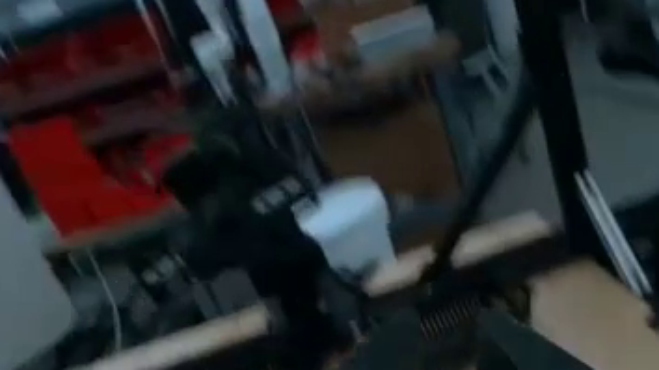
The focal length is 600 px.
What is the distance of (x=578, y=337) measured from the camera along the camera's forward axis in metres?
0.599

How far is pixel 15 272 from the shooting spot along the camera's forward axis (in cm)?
61.5

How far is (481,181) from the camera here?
0.777 m

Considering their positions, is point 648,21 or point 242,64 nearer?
point 648,21

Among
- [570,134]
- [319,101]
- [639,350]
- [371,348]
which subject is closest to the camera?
[371,348]

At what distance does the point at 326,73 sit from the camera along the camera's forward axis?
2.661m

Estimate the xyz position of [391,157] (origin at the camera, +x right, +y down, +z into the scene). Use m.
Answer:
(0.305, -0.131, 2.905)

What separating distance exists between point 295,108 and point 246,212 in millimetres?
2123

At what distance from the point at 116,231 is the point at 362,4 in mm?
1441

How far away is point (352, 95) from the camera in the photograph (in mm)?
2758

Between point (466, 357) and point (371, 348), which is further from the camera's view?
point (466, 357)

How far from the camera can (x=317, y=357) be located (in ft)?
2.400

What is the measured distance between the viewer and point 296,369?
724 millimetres

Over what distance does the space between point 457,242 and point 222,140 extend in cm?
36.1

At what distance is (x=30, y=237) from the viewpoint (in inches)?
25.97

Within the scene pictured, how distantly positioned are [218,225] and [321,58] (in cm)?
219.6

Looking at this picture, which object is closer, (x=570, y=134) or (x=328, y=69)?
(x=570, y=134)

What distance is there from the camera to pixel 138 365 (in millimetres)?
874

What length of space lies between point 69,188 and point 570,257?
2035 mm

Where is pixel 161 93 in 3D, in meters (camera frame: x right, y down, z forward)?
(-1.194, -0.645, 4.581)

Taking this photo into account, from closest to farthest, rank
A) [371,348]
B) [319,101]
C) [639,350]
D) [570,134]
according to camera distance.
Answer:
[371,348] → [639,350] → [570,134] → [319,101]

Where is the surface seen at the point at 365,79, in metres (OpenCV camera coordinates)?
(0.159, -0.442, 2.580)

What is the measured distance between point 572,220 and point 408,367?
2.448 feet
